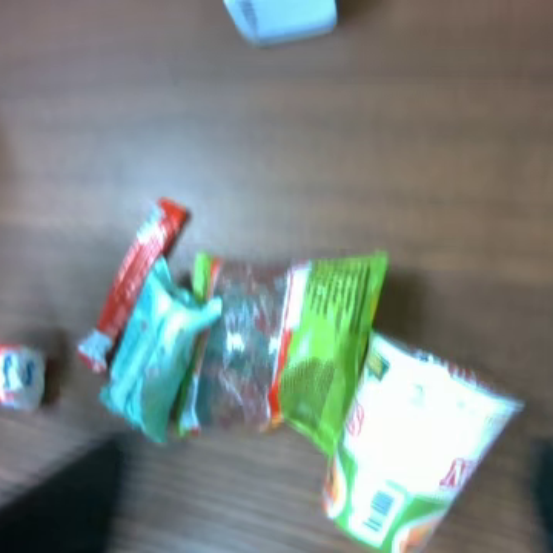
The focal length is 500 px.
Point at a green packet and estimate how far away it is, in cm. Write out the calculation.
Pixel: (171, 320)
Opposite edges: (129, 422), (185, 289)
Apparent size = sqrt((185 - 129)**2 + (422 - 289)**2) = 144 px
Real size ~ 10.5 cm
Distance = focal length * real size / apparent size = 500 * 10.5 / 144 = 36.5 cm
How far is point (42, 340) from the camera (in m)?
0.442
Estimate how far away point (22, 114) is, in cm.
51.2
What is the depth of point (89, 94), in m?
0.490
